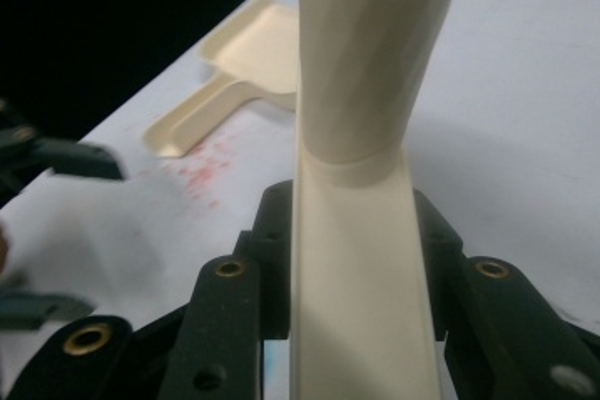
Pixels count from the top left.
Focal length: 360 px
Operator: Next: overall length of the handle near x=199, y=114.
Robot: approximately 8.4 cm
